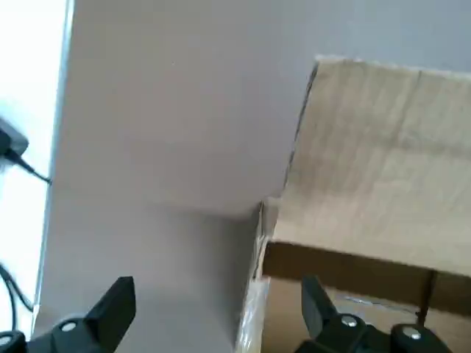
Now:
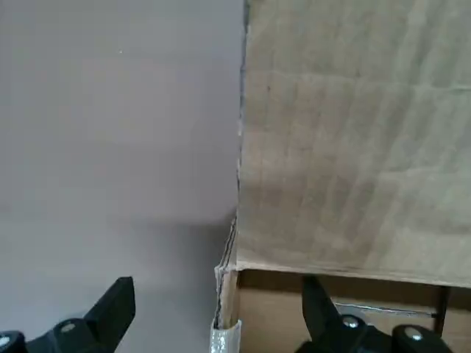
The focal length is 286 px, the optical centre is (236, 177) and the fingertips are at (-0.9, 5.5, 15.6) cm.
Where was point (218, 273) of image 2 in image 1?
[259, 242]
